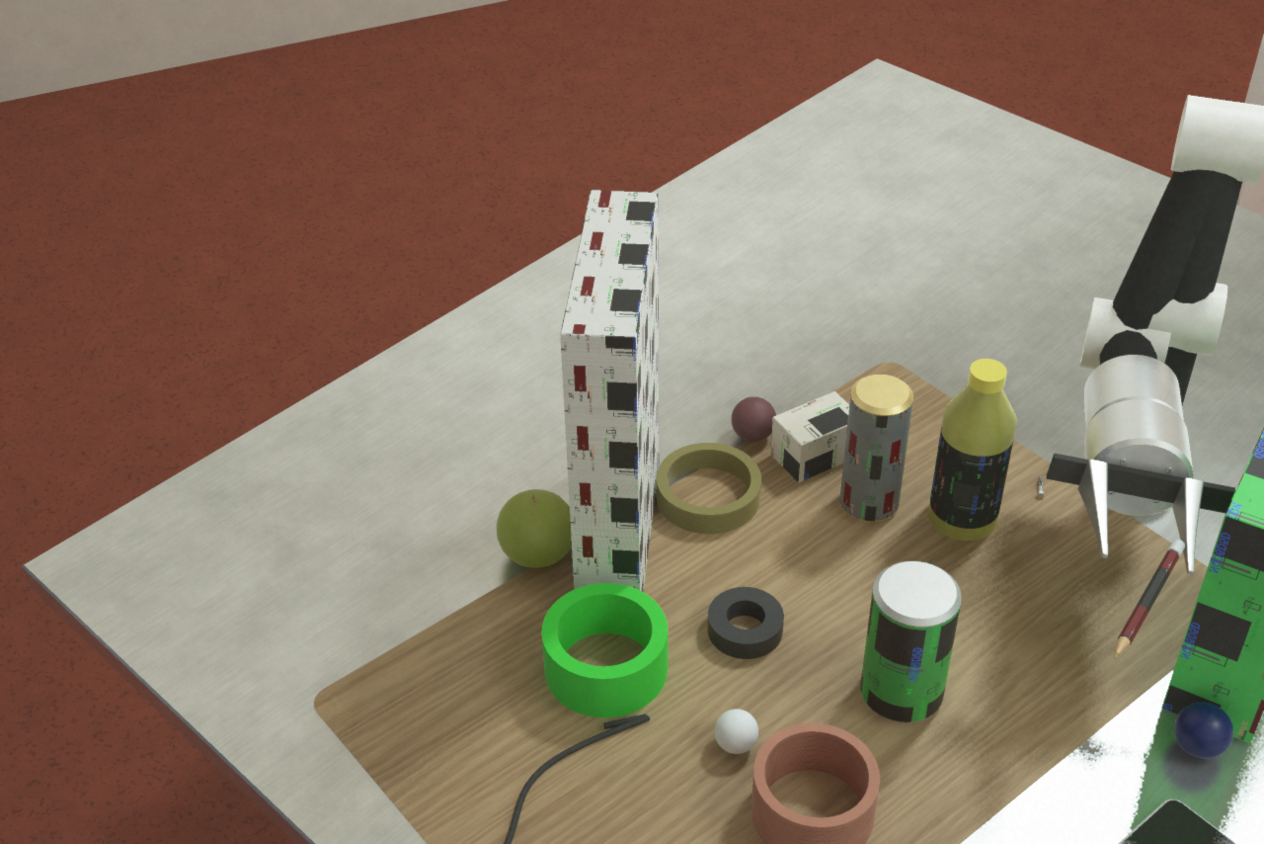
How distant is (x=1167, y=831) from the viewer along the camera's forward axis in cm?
115.2

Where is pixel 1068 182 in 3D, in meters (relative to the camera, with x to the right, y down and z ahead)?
(0.506, -0.277, 1.819)

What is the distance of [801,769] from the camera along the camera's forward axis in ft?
3.950

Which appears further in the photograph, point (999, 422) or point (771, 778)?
point (999, 422)

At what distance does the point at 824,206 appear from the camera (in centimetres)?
178.9

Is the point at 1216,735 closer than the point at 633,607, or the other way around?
the point at 1216,735

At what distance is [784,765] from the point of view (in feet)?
3.913

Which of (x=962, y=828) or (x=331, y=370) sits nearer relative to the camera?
(x=962, y=828)

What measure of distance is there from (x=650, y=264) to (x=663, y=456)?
296mm

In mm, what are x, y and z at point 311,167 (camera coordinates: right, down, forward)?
(-620, -492, 3042)

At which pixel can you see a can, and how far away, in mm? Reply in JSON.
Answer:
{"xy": [909, 640], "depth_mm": 1170}

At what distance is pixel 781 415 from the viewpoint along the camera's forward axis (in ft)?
4.738

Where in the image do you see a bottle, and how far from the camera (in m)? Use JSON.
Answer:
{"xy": [973, 456], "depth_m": 1.322}

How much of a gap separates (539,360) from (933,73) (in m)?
1.961

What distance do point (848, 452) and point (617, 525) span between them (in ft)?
0.779

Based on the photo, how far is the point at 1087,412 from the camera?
1.242 m

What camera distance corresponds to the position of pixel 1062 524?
140.1 cm

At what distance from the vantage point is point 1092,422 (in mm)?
1216

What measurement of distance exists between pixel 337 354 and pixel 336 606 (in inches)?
51.81
